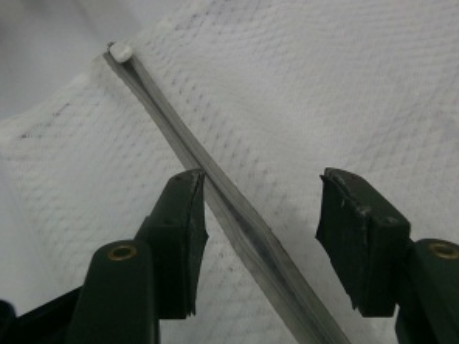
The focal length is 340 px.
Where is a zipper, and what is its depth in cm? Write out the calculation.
Pixel: (227, 208)
Edges: (218, 222), (247, 201)
Span in the image = √((247 − 218)² + (222 − 201)²) = 36 px
True span ≈ 1.6 cm
Distance from the camera = focal length × true span ÷ span in the image = 340 × 1.6 ÷ 36 = 15.1 cm
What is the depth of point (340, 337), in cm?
13.0
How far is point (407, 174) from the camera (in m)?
0.153
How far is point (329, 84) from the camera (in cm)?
17.7
